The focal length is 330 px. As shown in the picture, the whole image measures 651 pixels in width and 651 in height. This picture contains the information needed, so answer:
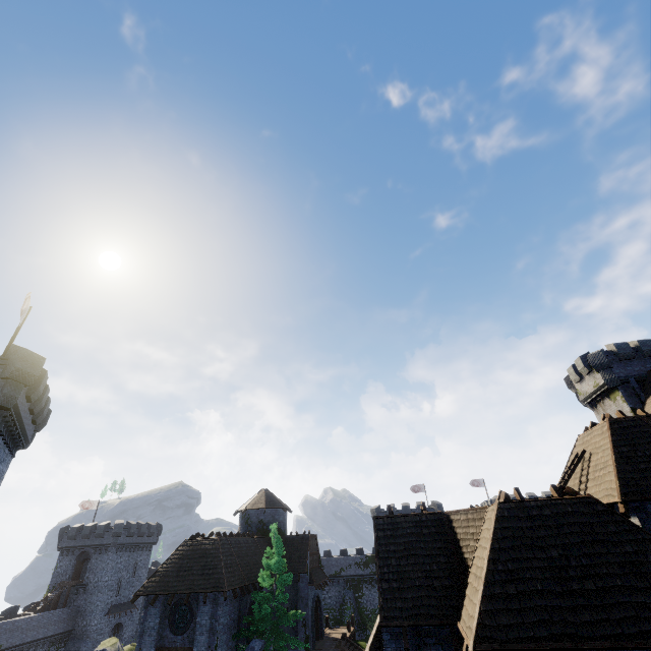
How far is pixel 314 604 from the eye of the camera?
3209 cm

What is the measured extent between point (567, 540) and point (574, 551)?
32cm

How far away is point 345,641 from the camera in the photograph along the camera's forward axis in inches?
1255

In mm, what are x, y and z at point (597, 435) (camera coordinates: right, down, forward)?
(12350, 5009, 14773)

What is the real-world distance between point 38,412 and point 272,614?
73.5ft

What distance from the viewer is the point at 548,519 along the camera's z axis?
10406 millimetres

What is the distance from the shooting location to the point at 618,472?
12.2m

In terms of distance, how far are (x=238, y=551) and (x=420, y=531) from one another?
68.8ft

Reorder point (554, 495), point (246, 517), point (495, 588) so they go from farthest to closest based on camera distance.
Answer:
point (246, 517) → point (554, 495) → point (495, 588)

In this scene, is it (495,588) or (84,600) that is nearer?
(495,588)

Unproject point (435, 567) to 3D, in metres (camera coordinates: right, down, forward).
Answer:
(4.08, 8.94, 12.04)

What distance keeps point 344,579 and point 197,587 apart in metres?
41.0

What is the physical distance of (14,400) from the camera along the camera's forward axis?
18062 mm

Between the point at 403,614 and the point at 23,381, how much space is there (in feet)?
72.6

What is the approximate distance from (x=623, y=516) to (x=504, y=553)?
154 inches

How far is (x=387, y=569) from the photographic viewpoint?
12328mm

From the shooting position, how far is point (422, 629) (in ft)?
36.0

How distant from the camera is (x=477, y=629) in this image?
27.4 feet

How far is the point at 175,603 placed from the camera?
76.3 ft

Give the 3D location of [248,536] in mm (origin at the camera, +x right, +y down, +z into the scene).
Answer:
(-7535, 20709, 31938)

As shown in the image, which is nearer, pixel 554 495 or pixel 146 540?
pixel 554 495

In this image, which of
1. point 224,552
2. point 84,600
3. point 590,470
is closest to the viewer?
point 590,470
